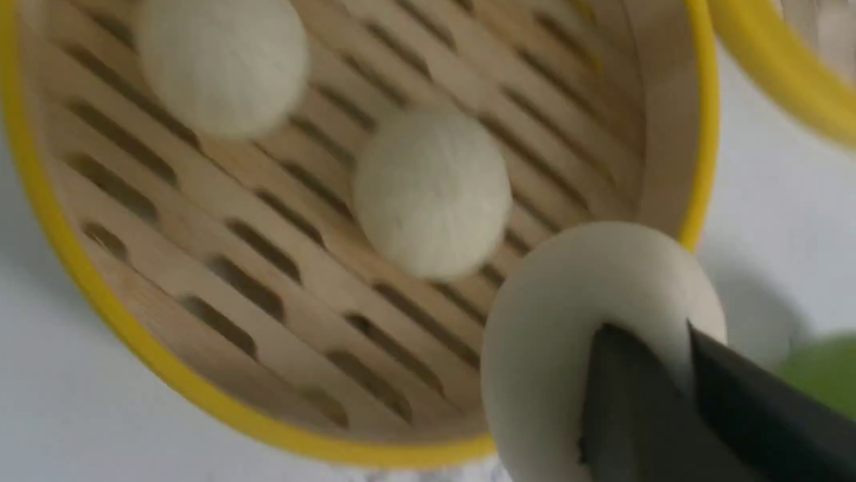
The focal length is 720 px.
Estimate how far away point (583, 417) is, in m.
0.113
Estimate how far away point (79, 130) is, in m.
0.236
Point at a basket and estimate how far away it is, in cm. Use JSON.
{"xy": [514, 12], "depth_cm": 27.4}
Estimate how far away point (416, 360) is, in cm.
25.6
